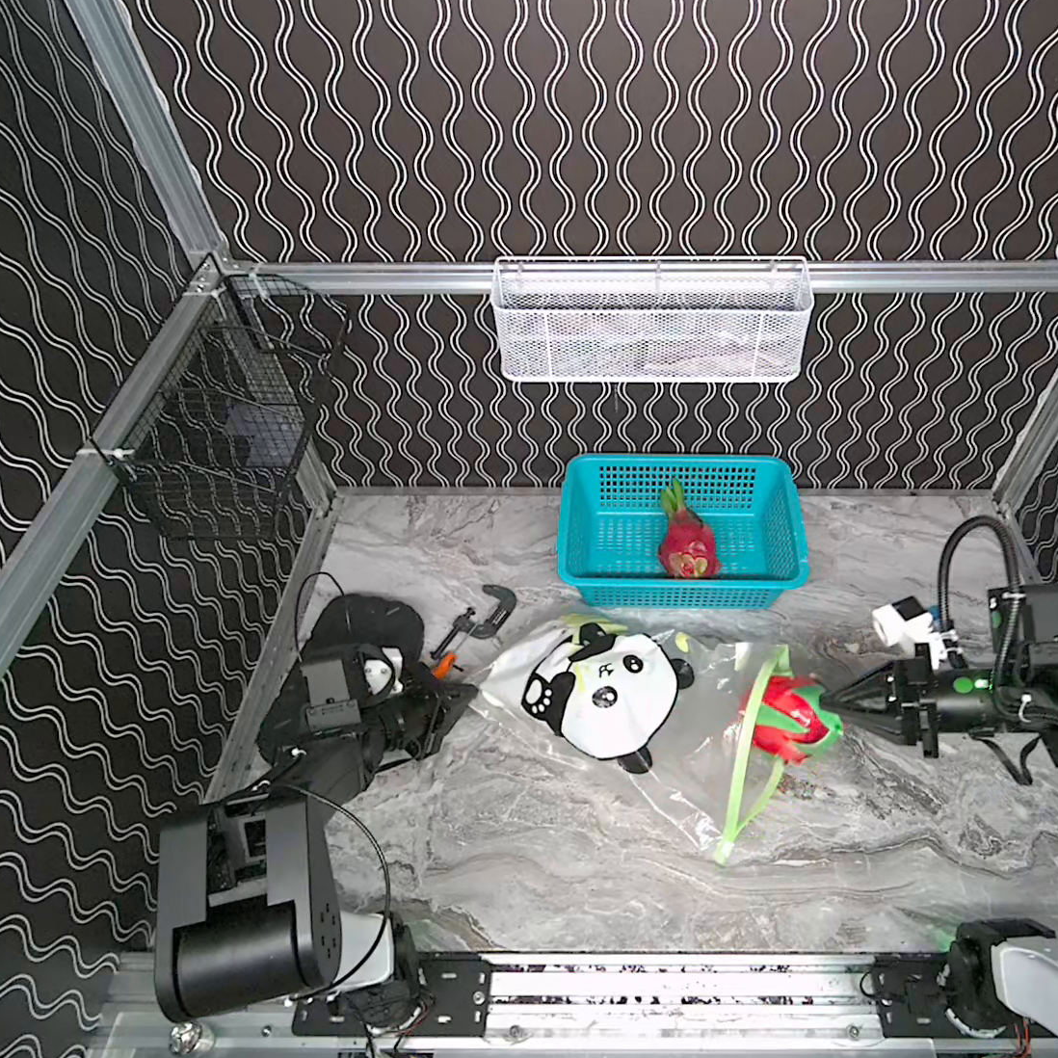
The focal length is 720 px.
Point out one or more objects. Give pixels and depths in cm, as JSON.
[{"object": "white wire mesh basket", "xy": [700, 318], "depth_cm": 103.6}, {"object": "black wire mesh basket", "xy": [220, 423], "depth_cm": 96.7}]
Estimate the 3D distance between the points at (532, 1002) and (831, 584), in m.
0.702
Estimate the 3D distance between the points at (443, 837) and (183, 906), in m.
0.452
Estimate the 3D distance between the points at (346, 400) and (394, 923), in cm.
78.2
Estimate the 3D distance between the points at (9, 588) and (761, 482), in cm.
92.1
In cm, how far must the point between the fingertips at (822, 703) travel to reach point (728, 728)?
10.6
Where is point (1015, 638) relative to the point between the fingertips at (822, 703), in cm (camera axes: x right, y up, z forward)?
14.2, 7.1, -8.0
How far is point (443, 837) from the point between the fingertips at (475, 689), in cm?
18.1
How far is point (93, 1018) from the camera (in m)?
0.744
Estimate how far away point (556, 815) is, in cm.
88.9
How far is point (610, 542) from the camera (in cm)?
116.9
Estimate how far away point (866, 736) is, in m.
0.954
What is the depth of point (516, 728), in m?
0.906
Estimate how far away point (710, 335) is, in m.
0.970
